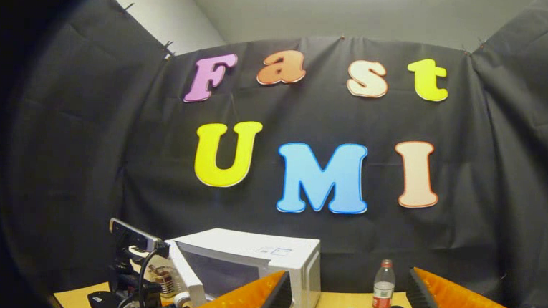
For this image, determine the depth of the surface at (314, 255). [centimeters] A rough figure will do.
62
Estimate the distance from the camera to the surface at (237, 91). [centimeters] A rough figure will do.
107
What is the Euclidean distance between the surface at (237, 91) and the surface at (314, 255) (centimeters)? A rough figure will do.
87
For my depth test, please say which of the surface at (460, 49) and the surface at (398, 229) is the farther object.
surface at (460, 49)
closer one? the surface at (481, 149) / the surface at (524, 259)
surface at (524, 259)
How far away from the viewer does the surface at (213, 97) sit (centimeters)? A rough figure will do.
110
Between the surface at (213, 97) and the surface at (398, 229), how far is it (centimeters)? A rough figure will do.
107
